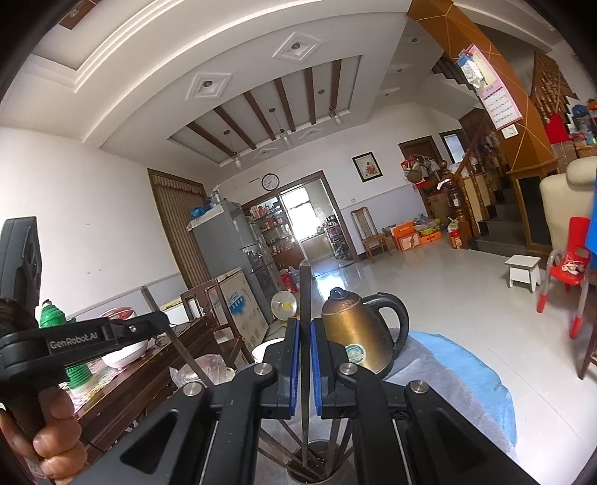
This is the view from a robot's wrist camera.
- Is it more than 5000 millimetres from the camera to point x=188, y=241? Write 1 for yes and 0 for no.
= 0
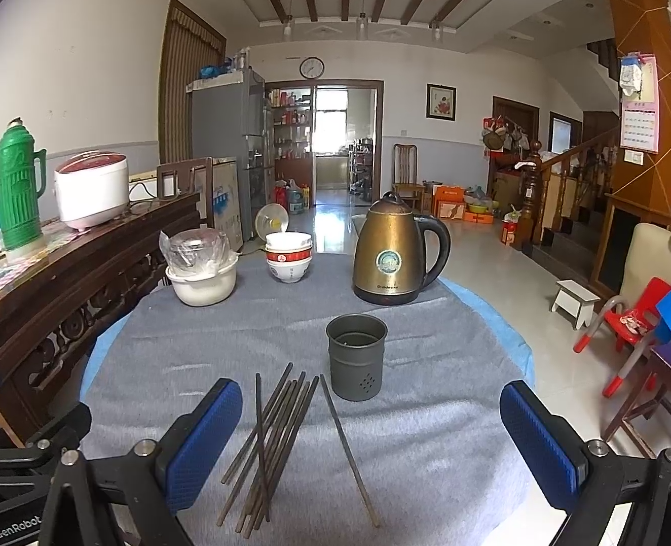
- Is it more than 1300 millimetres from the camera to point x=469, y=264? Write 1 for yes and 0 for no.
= 1
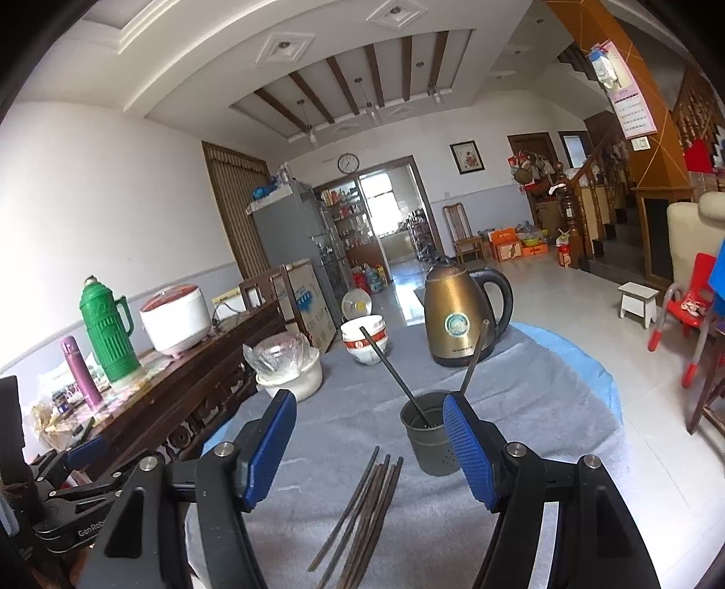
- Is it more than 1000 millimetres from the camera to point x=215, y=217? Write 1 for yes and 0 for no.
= 1
